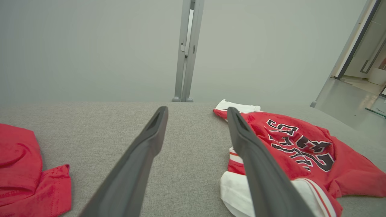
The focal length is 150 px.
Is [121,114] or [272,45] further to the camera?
[272,45]

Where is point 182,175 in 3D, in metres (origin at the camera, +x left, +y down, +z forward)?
(0.016, 0.110, 0.227)

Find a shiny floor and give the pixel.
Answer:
(340, 102)

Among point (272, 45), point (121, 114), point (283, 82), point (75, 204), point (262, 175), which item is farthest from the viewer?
point (283, 82)

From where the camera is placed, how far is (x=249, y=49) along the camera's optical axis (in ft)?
2.41

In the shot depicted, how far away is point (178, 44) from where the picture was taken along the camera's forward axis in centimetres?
65.7

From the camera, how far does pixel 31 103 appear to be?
358mm

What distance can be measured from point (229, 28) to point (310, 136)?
551 millimetres

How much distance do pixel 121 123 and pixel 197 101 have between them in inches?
20.87

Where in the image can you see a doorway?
[370, 60]

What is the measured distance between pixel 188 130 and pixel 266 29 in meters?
0.67

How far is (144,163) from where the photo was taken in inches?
2.68

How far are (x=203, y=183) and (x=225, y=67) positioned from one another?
634 millimetres

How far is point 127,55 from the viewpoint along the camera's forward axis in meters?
0.63

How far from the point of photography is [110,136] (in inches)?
10.89

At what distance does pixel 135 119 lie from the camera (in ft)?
1.10

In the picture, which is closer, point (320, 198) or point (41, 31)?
point (320, 198)

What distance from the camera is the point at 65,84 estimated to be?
62.1 centimetres

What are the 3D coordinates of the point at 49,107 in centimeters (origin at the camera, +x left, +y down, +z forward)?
(34.7, 1.0, 34.6)
